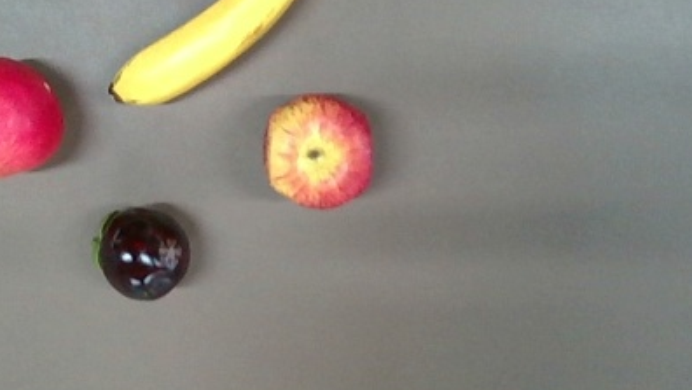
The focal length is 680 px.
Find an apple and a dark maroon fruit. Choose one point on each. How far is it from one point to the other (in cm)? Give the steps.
Apple: pixel (317, 135), depth ≈ 39.6 cm
Dark maroon fruit: pixel (142, 252), depth ≈ 43.0 cm
Gap across the image ≈ 12.9 cm
Depth gap = 43.0 − 39.6 = 3.4 cm
Distance = √(gap across the image² + depth gap²) = √(12.9² + 3.4²) = 13.3 cm
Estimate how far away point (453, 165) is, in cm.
45.8
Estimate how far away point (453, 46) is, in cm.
43.9
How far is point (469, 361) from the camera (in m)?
0.491
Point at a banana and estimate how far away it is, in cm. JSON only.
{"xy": [224, 30], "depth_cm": 40.8}
